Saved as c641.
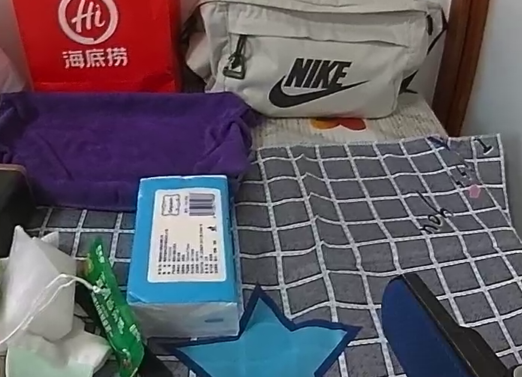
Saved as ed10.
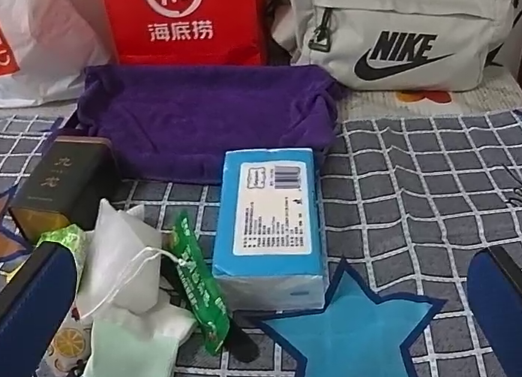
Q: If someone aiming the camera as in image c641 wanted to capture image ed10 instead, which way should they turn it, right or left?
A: Left.
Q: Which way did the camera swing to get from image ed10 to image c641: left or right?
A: Right.
